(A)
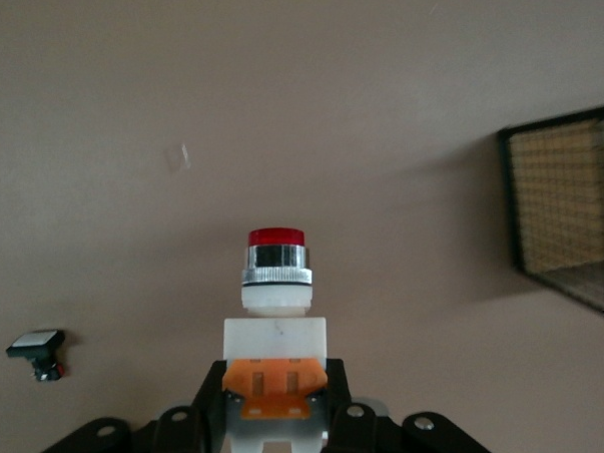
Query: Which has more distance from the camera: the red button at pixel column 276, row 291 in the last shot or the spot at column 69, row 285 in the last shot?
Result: the spot at column 69, row 285 in the last shot
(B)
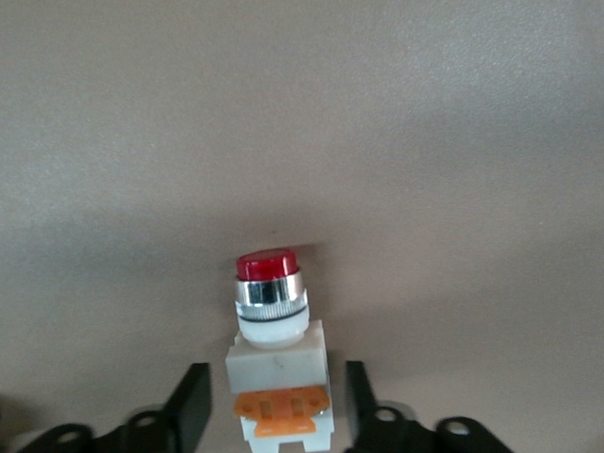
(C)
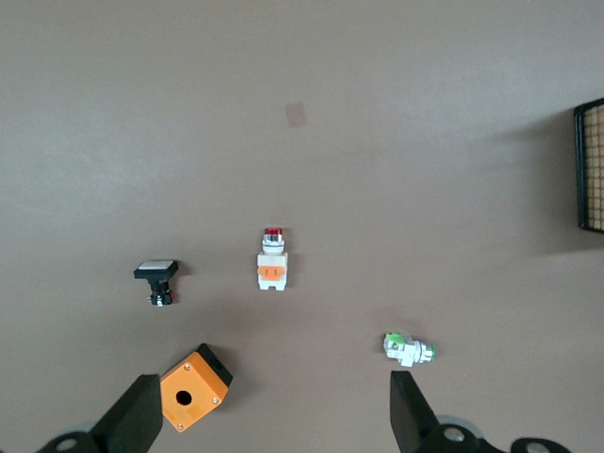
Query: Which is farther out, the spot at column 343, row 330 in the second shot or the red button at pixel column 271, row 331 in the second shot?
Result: the spot at column 343, row 330 in the second shot
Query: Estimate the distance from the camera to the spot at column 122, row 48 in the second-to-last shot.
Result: approx. 14.8 cm
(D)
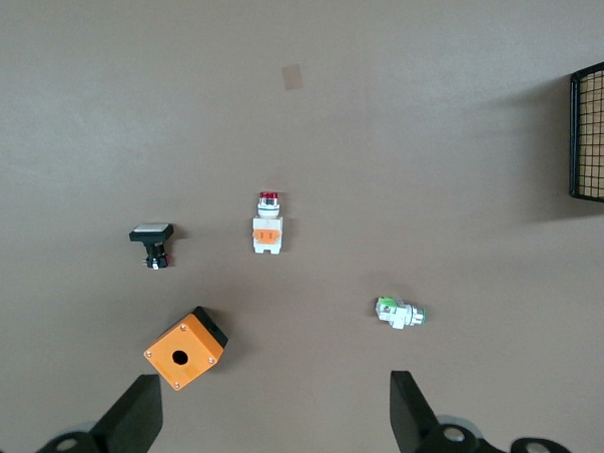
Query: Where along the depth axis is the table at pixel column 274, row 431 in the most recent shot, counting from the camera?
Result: approx. 60.6 cm
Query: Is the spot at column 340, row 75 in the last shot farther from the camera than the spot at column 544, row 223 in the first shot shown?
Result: yep
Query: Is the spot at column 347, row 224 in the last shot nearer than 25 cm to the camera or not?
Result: nope
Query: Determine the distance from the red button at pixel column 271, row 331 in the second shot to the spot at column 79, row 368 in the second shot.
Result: approx. 9.7 cm
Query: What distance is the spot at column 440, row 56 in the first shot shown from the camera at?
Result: approx. 41.0 cm
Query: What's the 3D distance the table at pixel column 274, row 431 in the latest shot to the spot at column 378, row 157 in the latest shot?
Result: approx. 44.9 cm
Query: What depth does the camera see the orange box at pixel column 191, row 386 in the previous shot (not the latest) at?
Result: approx. 50.3 cm
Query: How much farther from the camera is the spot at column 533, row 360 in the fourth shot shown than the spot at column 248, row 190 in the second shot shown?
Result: 40.3 cm
